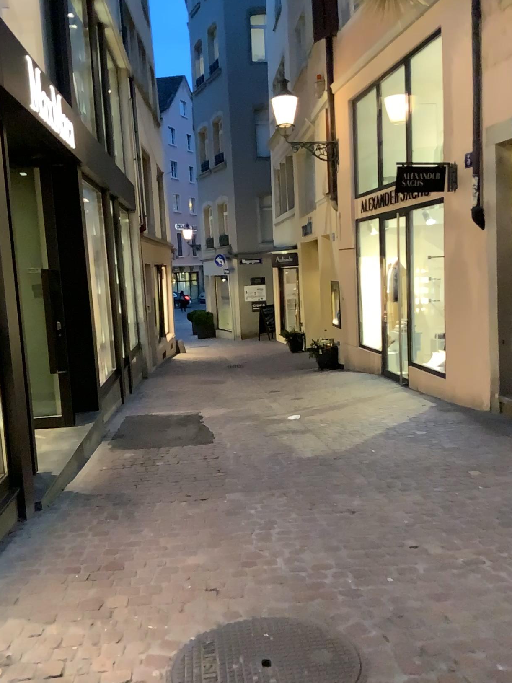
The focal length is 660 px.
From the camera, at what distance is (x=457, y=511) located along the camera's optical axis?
3.94 metres

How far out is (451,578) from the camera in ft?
9.97

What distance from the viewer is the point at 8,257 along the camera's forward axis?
413 cm

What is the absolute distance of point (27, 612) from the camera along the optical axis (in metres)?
2.87

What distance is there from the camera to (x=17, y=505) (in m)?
4.07

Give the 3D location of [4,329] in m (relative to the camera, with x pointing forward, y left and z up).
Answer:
(4.07, 1.52, 0.07)

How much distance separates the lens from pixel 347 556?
11.0 ft

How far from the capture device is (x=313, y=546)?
138 inches

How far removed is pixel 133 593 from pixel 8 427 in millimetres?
1590

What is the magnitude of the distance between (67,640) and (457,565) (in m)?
1.80

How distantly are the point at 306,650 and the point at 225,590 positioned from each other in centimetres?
64

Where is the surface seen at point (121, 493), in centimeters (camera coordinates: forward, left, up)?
(458, 92, -104)

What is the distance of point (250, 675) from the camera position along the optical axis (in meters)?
2.33

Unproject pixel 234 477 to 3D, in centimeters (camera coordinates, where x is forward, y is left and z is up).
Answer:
(497, 16, -102)

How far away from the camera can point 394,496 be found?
433cm
